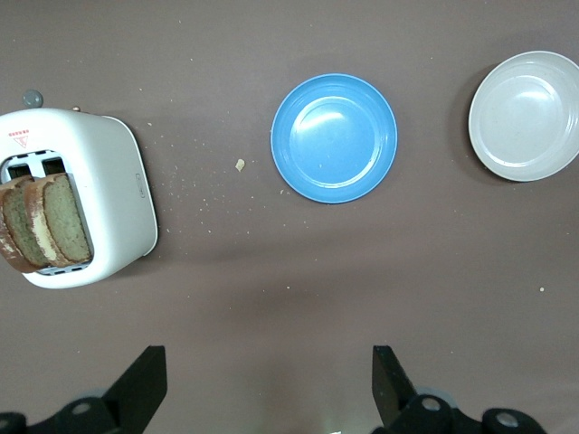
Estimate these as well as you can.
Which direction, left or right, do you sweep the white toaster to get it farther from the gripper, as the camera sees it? left
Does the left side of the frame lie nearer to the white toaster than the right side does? yes
